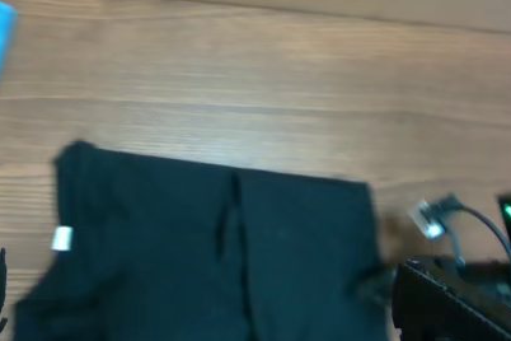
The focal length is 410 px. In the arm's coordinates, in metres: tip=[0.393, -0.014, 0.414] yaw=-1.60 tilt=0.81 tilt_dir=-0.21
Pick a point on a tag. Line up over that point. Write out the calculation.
Tag: pixel (61, 244)
Spot straight below the gripper: (132, 272)
Offset right in the picture ≈ -0.083 m
Offset up in the picture ≈ 0.031 m
Picture right, in the arm's axes = (cos(yaw), sin(yaw)) = (cos(-1.60), sin(-1.60)) = (-0.029, -1.000)
Picture up, in the arm's axes = (-sin(yaw), cos(yaw)) = (1.000, -0.029)
Move = offset right × picture right + offset up × picture up = -0.083 × (-0.029, -1.000) + 0.031 × (1.000, -0.029) = (0.033, 0.082) m
Goal = tip + move = (0.393, -0.014) + (0.033, 0.082) = (0.426, 0.068) m
Length of the move = √(0.033² + 0.082²) = 0.088 m
Lined up before the move (within 0.02 m)? 0.088 ≥ 0.02, so no
